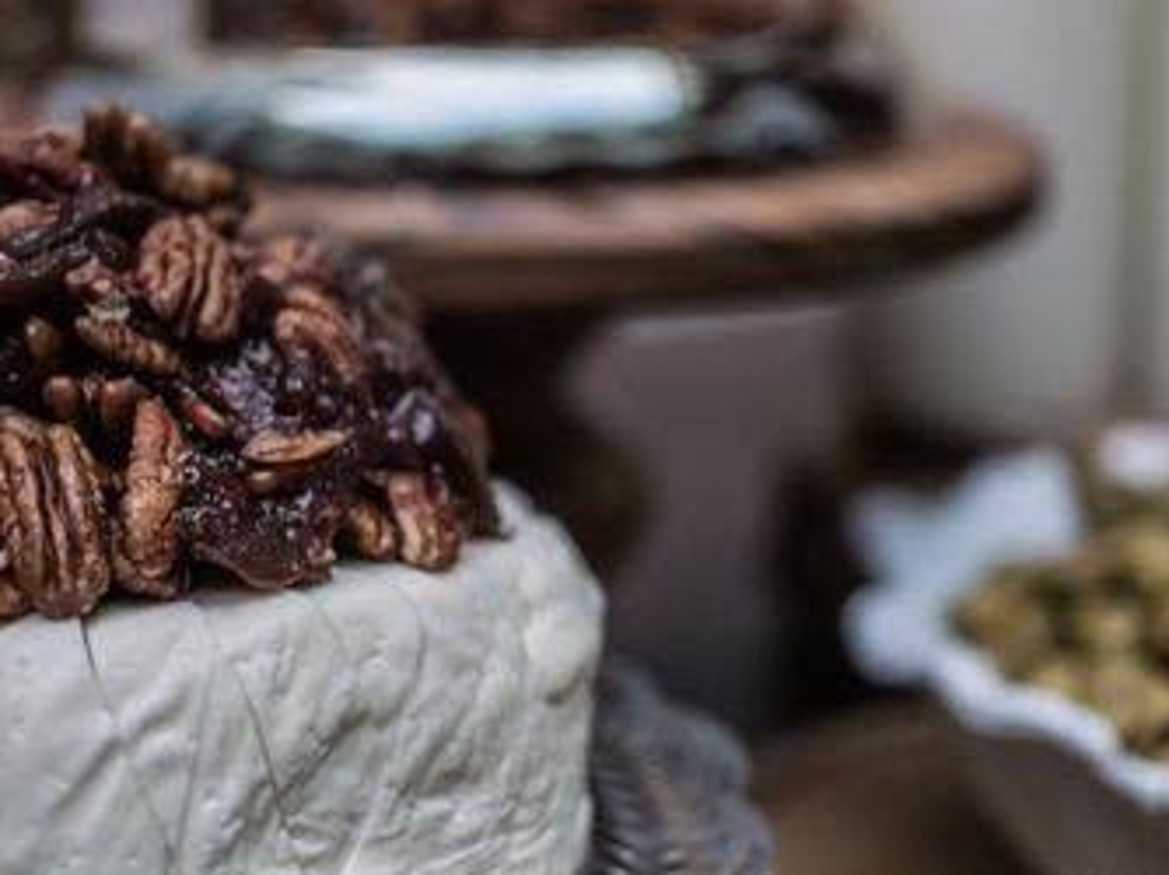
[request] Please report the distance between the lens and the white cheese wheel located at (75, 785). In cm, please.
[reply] 59.3 cm
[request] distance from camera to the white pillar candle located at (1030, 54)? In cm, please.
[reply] 106.2 cm
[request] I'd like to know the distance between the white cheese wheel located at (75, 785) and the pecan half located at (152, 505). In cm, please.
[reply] 4.6 cm
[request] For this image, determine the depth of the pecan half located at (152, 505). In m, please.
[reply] 0.603 m
